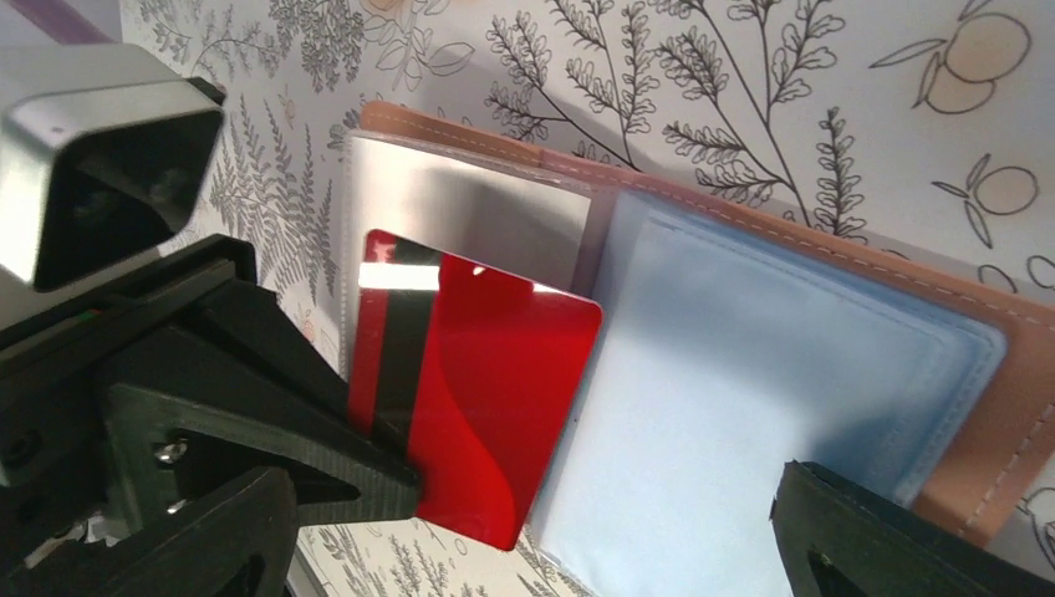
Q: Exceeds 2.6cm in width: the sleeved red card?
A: yes
